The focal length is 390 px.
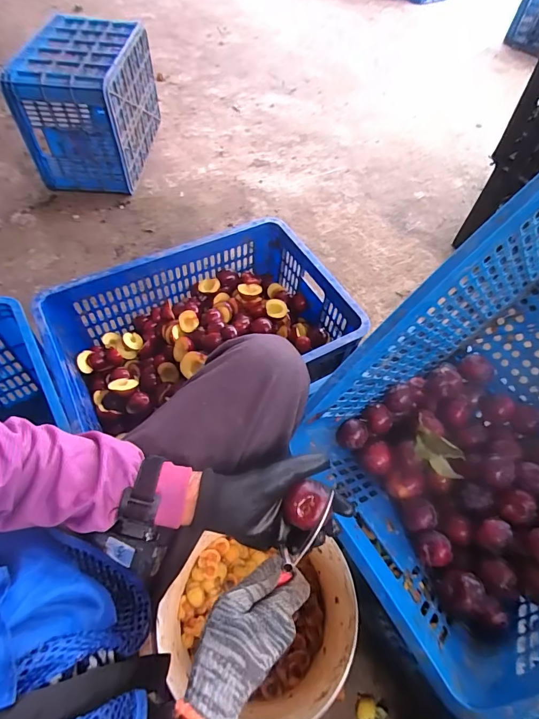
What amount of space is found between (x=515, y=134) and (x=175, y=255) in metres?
0.950

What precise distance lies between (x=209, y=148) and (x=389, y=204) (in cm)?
74.8

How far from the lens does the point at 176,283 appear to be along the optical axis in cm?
87.1

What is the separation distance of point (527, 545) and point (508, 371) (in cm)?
27.6

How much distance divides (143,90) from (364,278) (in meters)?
1.071

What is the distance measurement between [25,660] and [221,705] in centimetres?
14.8

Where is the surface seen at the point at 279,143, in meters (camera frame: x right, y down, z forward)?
(0.042, -0.891, 1.616)

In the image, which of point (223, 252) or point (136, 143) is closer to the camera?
point (223, 252)

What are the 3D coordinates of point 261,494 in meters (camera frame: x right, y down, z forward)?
(-0.008, 0.136, 0.395)

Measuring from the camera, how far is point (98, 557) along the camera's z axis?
15.79 inches

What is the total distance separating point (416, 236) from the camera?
1.343 meters

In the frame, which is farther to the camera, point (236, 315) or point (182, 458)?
point (236, 315)

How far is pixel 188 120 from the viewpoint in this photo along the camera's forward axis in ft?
5.577

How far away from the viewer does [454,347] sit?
2.235 feet

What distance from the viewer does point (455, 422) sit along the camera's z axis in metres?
0.634

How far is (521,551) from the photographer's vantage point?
498mm

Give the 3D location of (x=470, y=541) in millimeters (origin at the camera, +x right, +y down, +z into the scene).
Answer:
(276, 250, 542)

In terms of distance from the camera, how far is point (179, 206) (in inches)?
54.61

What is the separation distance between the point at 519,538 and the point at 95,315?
2.702ft

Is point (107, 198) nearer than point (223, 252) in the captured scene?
No

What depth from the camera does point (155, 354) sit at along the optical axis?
2.772ft

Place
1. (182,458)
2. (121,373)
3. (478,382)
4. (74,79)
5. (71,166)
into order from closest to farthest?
(182,458), (478,382), (121,373), (74,79), (71,166)

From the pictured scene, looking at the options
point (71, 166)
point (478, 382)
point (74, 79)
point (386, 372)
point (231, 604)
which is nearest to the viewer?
point (231, 604)
